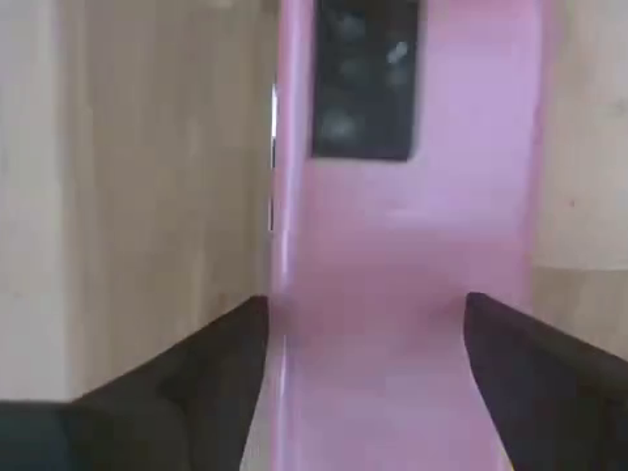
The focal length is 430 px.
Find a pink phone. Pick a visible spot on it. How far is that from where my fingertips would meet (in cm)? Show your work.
Where the fingertips would meet: at (366, 310), depth ≈ 10.9 cm
Pink phone: at (408, 83), depth ≈ 10.1 cm
Ahead = object depth − fingertip depth = 10.1 − 10.9 = -0.8 cm
Right of the fingertips ≈ 0.9 cm
Down from the fingertips ≈ -5.6 cm
Total distance = √(ahead² + right² + down²) = √((-0.8)² + 0.9² + (-5.6)²) = 5.7 cm
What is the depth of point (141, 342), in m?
0.11
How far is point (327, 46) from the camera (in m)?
0.10
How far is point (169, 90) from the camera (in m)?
0.11
